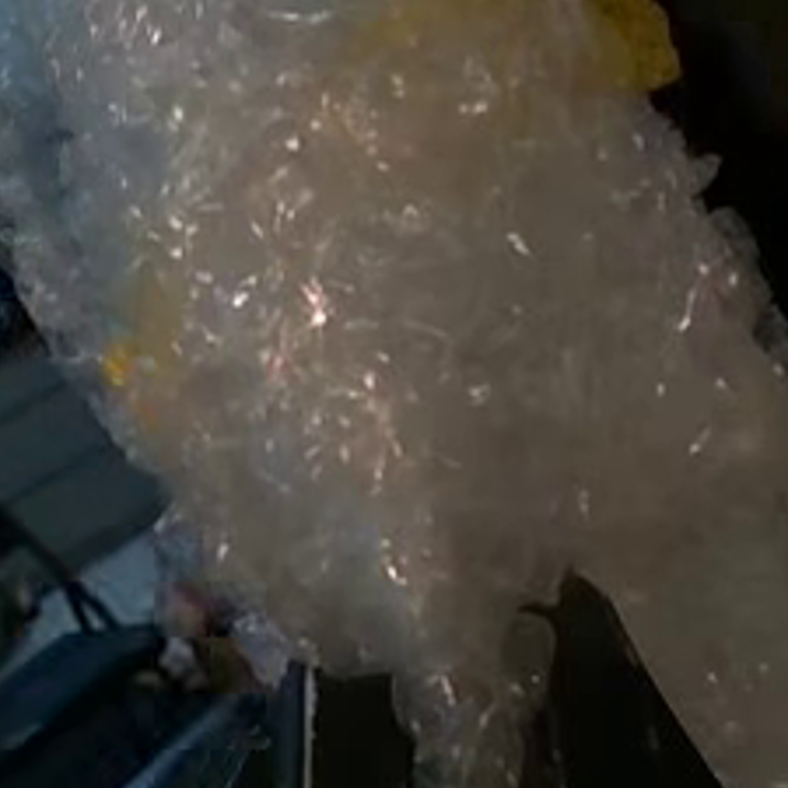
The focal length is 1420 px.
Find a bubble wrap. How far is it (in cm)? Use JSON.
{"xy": [288, 78], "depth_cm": 10.9}
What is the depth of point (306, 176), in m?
0.106
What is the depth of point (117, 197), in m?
0.114
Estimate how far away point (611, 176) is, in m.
0.113
